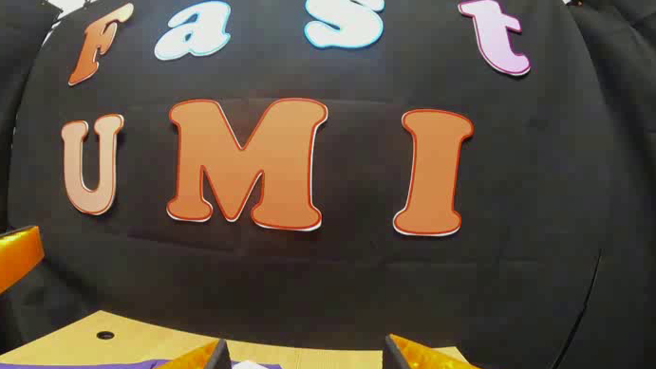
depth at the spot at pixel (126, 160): 62.7 centimetres
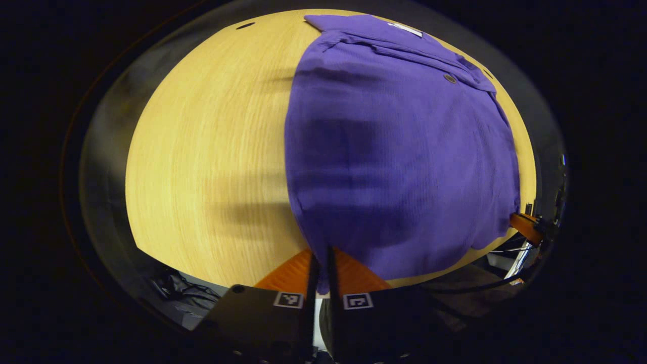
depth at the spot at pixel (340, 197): 14.0 centimetres
